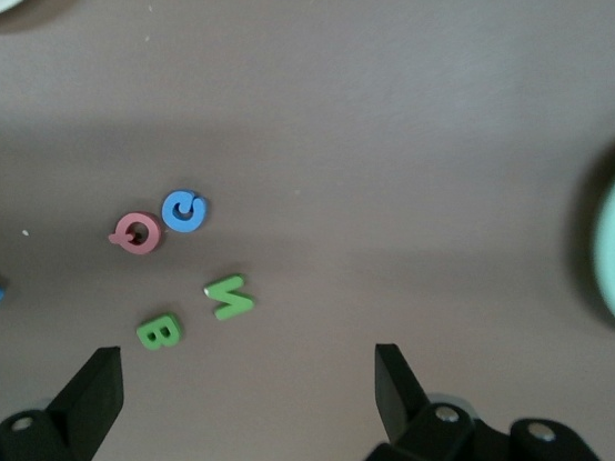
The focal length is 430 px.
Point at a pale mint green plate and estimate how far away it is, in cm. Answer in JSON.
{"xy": [613, 221], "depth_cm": 31.6}
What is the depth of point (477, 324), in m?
0.350
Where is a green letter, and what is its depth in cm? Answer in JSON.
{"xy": [221, 291], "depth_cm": 33.7}
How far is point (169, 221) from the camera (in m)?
0.324
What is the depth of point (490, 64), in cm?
31.0
